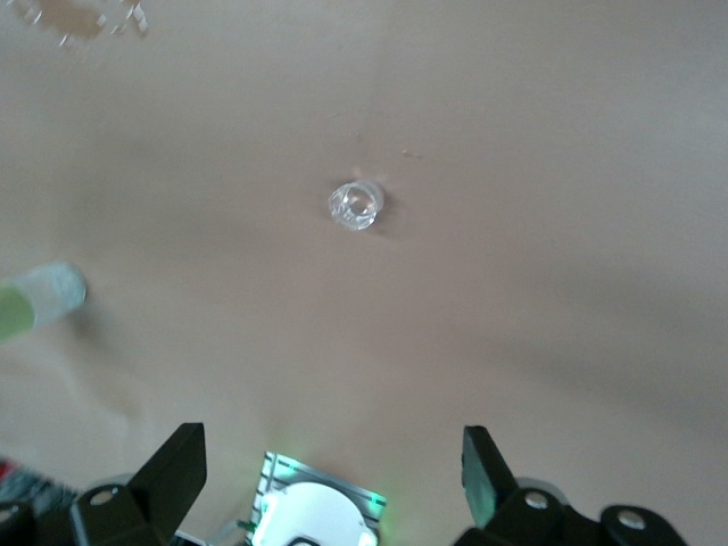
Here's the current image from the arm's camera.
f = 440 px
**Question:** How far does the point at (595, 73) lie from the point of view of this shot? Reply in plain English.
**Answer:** The point at (595, 73) is at a depth of 41.8 cm.

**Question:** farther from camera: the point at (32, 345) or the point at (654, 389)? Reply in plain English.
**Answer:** Out of the point at (32, 345) and the point at (654, 389), the one further from the camera is the point at (32, 345).

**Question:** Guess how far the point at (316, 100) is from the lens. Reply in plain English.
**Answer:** The z-distance from the camera to the point at (316, 100) is 48.5 cm.

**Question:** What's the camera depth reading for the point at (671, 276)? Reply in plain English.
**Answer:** In camera coordinates, the point at (671, 276) has a depth of 46.4 cm.

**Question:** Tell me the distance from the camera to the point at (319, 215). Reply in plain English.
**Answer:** Relative to the camera, the point at (319, 215) sits at a depth of 53.0 cm.

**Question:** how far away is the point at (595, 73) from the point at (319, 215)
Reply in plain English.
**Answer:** A straight line from the point at (319, 215) to the point at (595, 73) would be 32.2 cm long.

